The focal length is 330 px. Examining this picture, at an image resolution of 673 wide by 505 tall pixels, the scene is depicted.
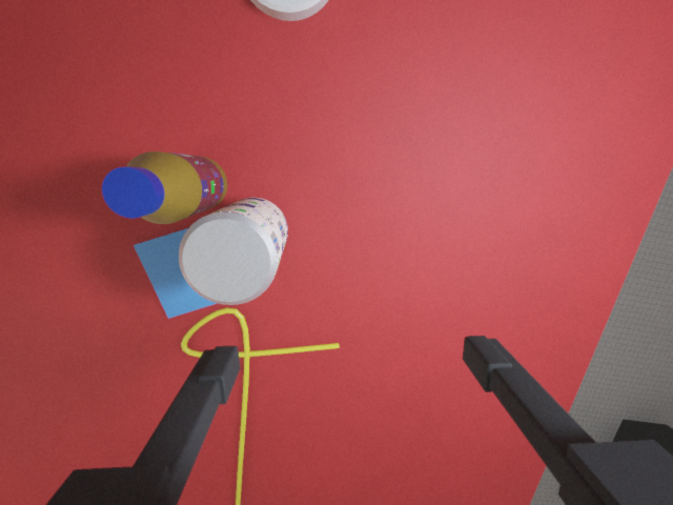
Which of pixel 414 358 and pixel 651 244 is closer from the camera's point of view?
pixel 414 358

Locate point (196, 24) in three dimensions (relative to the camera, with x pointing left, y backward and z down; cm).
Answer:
(12.4, -29.2, -20.1)

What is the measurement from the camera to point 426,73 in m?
0.317

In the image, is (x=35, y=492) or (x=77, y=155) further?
(x=35, y=492)

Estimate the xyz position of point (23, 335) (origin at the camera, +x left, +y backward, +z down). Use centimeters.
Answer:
(33.0, -35.0, 8.7)

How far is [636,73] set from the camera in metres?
0.332

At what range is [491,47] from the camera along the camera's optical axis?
31.6 centimetres

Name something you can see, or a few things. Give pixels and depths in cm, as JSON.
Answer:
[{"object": "can", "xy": [233, 250], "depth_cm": 22.2}, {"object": "bottle", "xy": [164, 186], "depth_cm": 21.3}, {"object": "tile", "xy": [169, 275], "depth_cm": 34.1}]

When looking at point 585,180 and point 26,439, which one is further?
point 26,439

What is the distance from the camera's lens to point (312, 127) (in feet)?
1.053

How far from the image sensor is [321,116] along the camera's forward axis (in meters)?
0.319

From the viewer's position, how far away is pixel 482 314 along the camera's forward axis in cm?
38.5

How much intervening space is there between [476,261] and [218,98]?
31.3 cm

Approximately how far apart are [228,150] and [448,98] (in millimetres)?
220

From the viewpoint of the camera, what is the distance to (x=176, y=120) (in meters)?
0.310

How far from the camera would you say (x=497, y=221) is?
1.178ft

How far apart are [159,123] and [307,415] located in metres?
0.355

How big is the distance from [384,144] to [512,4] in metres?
0.170
